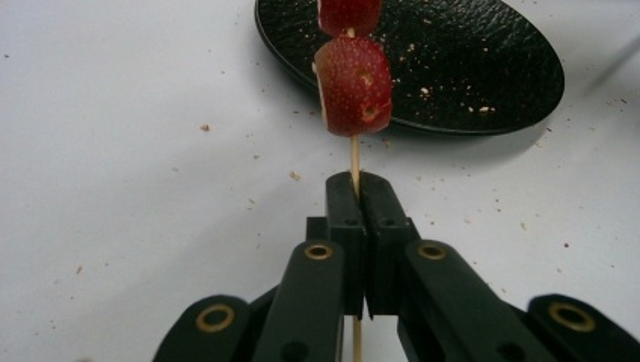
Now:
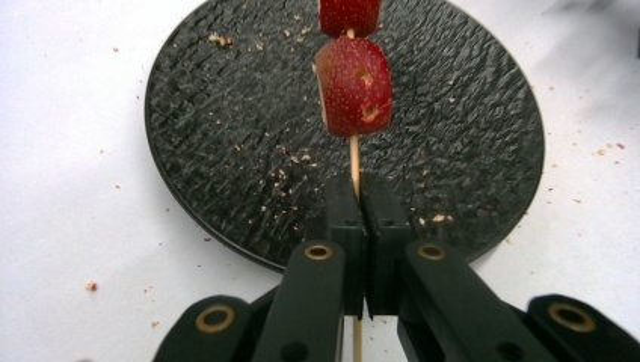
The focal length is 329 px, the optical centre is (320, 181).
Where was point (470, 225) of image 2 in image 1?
[510, 114]
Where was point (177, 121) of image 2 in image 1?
[278, 26]
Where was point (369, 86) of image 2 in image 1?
moved
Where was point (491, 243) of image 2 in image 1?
[528, 122]
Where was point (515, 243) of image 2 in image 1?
[544, 147]
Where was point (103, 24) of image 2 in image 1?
out of view
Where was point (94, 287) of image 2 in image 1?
[206, 128]
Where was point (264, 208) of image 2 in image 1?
hidden
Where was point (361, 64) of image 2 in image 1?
moved
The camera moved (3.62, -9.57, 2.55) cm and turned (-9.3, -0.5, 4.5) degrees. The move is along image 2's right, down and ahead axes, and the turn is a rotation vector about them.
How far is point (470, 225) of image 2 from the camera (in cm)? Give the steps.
In image 1: (510, 114)
Lens distortion: small
With the camera's turn undone = (510, 114) rotated by (9.3, 0.5, -4.5) degrees = (516, 39)
Shift in y = 39 - 225 = -186 px
Pixels from centre = 39 - 181 = -142 px
Depth = (focal length * move down - pixels from centre * move ahead) / shift = (329 * (-9.57) - (-142) * 2.55) / (-186) = (-3148.53 - (-362.1)) / (-186) = -2786.43 / (-186) = 15.0 cm
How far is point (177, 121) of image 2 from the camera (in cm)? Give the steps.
In image 1: (278, 26)
Lens distortion: small
With the camera's turn undone = (278, 26) rotated by (9.3, 0.5, -4.5) degrees = (262, -41)
Shift in y = -41 - 121 = -162 px
Pixels from centre = -41 - 181 = -222 px
Depth = (focal length * move down - pixels from centre * move ahead) / shift = (329 * (-9.57) - (-222) * 2.55) / (-162) = (-3148.53 - (-566.1)) / (-162) = -2582.43 / (-162) = 15.9 cm
